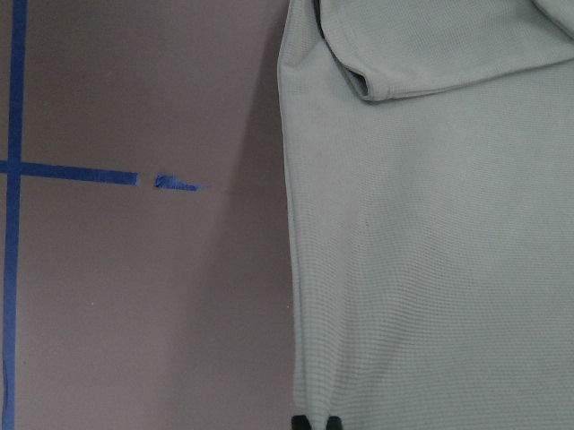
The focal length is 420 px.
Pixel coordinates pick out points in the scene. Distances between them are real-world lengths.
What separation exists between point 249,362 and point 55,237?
183 mm

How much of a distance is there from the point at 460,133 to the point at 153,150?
8.91 inches

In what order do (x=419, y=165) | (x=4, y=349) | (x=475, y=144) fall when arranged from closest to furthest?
(x=419, y=165)
(x=475, y=144)
(x=4, y=349)

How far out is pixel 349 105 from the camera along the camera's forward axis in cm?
28.6

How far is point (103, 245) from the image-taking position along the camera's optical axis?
1.062ft

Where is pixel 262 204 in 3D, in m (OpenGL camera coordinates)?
(-0.020, 0.010, -0.328)

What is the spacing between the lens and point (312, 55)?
287 millimetres

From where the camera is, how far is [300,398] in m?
0.156

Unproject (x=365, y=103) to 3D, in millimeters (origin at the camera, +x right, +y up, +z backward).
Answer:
(54, 80, -291)

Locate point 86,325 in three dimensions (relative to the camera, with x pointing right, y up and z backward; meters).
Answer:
(-0.160, -0.086, -0.332)

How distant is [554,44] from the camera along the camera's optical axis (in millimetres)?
315

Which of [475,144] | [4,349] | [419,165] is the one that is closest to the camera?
[419,165]

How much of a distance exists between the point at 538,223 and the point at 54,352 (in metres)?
0.376

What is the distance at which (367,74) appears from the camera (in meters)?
0.281

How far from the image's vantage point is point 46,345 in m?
0.331

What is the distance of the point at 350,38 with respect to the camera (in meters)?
0.291

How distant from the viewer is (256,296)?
0.339 m

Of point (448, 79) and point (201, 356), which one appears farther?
point (201, 356)

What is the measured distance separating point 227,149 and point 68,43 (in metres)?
0.136

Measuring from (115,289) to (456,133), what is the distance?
285 millimetres

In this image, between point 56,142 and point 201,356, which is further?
point 201,356

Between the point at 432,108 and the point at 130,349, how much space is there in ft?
0.981
